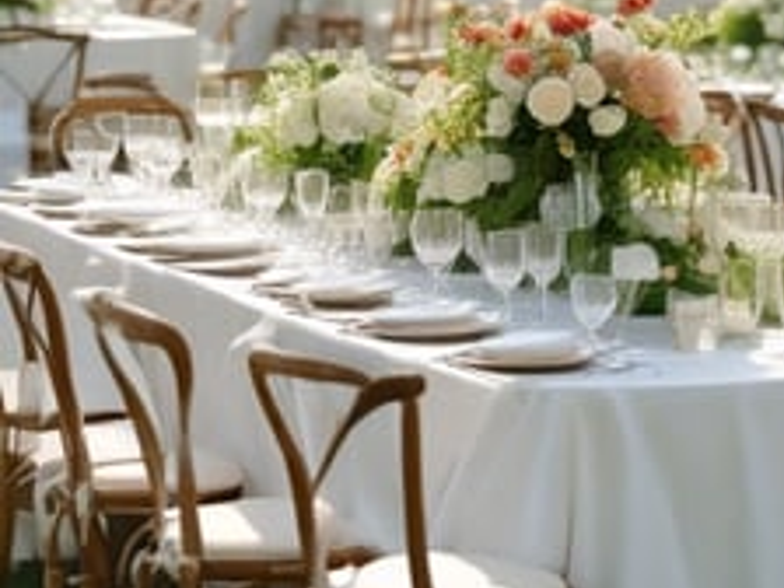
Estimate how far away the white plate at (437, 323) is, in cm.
705.1
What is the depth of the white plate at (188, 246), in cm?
818.8
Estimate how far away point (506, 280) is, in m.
6.996
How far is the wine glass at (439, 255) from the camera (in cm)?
735.9
